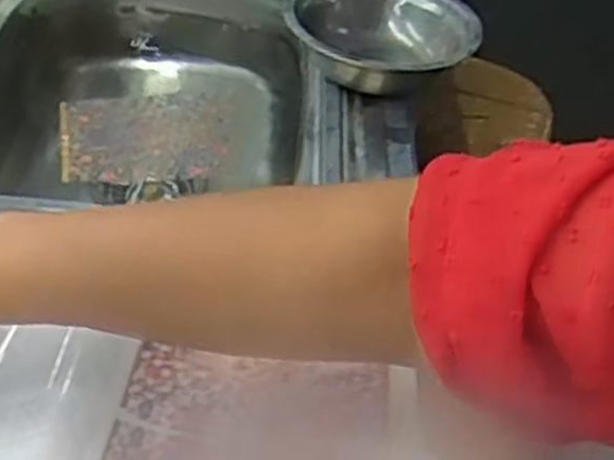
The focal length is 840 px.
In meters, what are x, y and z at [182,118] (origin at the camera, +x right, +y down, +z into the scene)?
(-0.113, -0.100, 0.764)

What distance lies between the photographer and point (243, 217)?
1.258ft

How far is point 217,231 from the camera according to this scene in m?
0.382

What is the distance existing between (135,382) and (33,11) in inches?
20.38

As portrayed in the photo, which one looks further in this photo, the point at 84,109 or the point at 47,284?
the point at 84,109

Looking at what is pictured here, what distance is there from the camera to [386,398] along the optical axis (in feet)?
1.538

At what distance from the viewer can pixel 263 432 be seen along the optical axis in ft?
1.478

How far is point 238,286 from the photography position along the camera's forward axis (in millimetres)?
383

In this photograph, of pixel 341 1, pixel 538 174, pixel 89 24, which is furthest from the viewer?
pixel 89 24

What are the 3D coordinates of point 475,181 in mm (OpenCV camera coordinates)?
(66, -19, 335)

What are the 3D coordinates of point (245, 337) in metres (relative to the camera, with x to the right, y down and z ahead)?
(-0.029, 0.051, 0.393)

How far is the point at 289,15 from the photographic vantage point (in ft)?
2.390

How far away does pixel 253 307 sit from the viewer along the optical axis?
1.265 ft

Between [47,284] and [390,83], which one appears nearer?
[47,284]

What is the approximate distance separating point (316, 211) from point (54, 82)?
1.831 feet

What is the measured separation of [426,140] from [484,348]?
766mm

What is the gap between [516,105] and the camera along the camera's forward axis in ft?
4.065

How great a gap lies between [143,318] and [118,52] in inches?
21.73

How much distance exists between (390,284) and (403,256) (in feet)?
0.046

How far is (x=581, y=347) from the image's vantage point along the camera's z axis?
0.957 feet

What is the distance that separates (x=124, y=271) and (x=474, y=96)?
0.869m

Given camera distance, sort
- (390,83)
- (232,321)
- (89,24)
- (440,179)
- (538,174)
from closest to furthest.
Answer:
(538,174), (440,179), (232,321), (390,83), (89,24)

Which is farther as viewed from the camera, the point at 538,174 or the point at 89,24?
the point at 89,24
